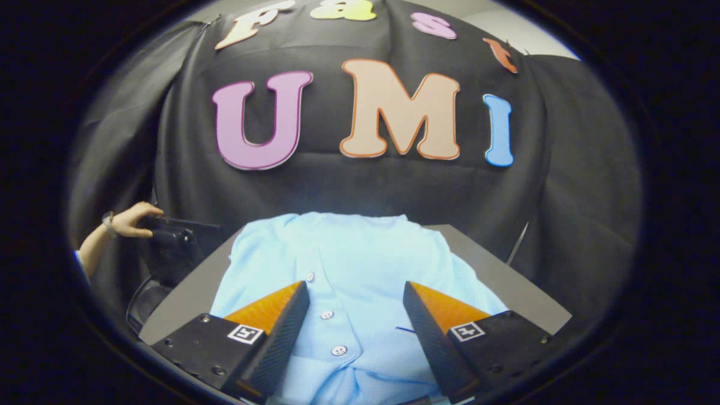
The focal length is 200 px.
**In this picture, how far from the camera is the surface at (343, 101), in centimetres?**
40.6

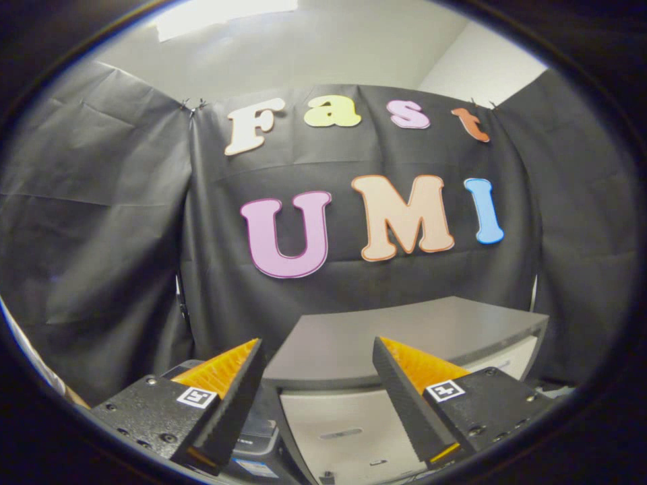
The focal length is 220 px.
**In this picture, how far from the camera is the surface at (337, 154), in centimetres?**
69.9

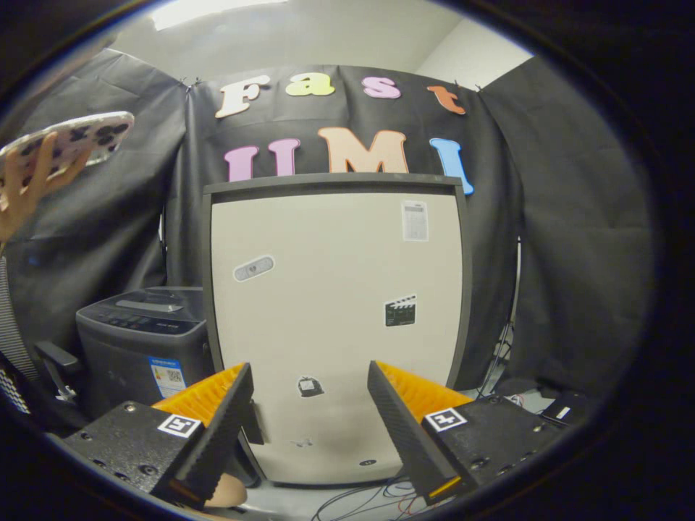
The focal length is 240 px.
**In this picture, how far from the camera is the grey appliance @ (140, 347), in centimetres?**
25.3

